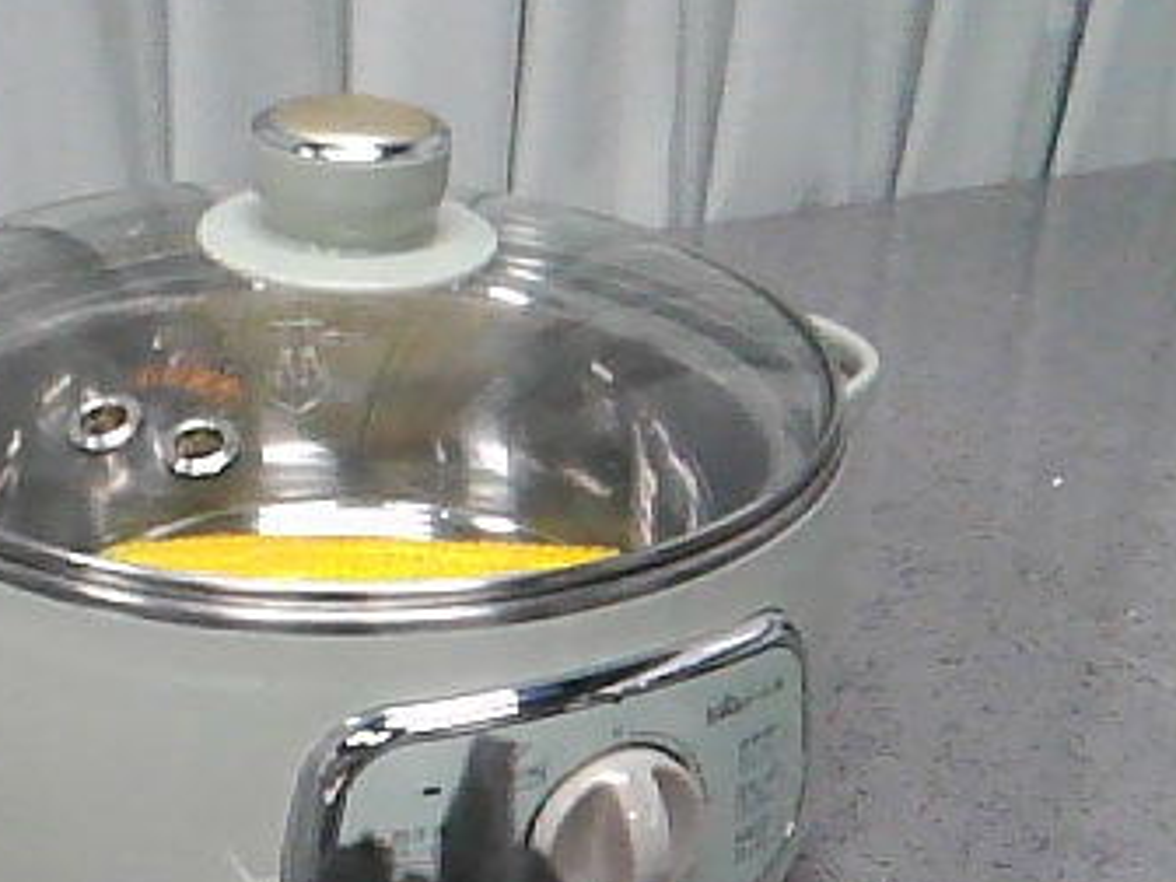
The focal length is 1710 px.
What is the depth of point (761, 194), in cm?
99.5
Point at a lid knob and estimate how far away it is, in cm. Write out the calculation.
Position in the image: (355, 166)
Opposite edges: (257, 171), (446, 171)
Apparent size = 446 - 257 = 189 px
Physical size ~ 4.2 cm
Depth = focal length * physical size / apparent size = 1710 * 4.2 / 189 = 38.0 cm
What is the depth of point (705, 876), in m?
0.37
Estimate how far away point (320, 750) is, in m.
0.33
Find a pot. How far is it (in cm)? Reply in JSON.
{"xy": [236, 663], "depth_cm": 31.9}
